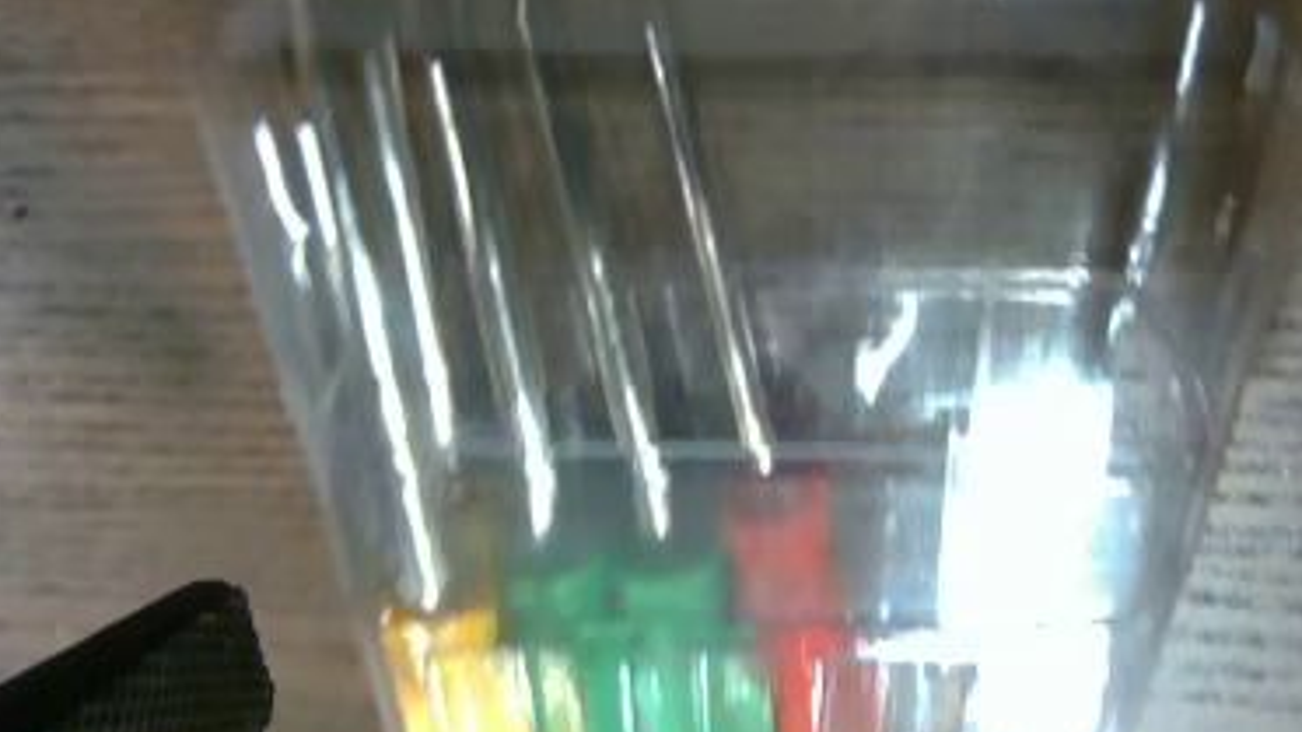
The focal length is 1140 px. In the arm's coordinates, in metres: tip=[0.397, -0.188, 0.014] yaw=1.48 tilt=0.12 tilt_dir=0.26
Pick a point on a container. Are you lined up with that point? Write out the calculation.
Container: at (761, 190)
Where the gripper would land: (794, 504)
Offset right in the image ≈ -0.002 m
Offset up in the image ≈ 0.032 m
Image right, in the arm's axes = (cos(yaw), sin(yaw)) = (cos(1.48), sin(1.48)) = (0.091, 0.996)
Image up, in the arm's axes = (-sin(yaw), cos(yaw)) = (-0.996, 0.091)
Move = offset right × image right + offset up × image up = -0.002 × (0.091, 0.996) + 0.032 × (-0.996, 0.091) = (-0.032, 0.001) m
New position = tip + move = (0.397, -0.188) + (-0.032, 0.001) = (0.365, -0.187) m
Distance to move = √((-0.032)² + 0.001²) = 0.032 m
Lined up (within 0.02 m)? 0.032 ≥ 0.02, so no
